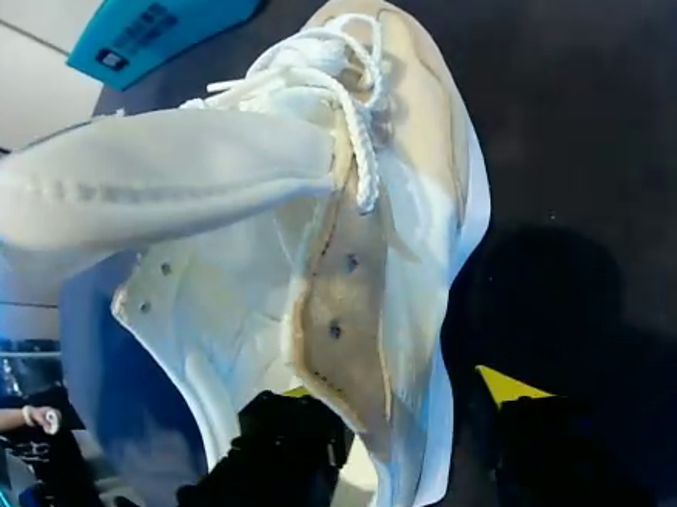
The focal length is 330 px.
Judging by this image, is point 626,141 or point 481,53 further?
point 481,53

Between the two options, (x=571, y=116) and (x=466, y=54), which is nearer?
(x=571, y=116)

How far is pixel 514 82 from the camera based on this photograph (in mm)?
144

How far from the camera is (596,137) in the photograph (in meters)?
0.12

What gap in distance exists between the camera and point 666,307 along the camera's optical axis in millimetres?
96

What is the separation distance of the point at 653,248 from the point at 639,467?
0.13 meters

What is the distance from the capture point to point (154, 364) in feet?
0.92

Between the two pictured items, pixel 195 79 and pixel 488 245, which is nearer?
pixel 488 245

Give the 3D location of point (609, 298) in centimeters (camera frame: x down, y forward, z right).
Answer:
(2.3, 11.4, 12.7)

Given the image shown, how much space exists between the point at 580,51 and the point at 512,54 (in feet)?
0.14

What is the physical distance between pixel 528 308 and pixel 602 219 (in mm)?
59

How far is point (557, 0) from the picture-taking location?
0.13m

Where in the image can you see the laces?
(341, 88)

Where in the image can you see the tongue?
(148, 185)

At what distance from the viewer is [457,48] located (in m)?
0.16

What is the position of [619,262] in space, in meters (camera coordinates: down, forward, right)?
(0.005, 0.112, 0.132)

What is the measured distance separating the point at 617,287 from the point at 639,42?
0.16 metres

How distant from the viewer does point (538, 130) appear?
136mm

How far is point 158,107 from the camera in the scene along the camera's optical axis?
1.090 feet
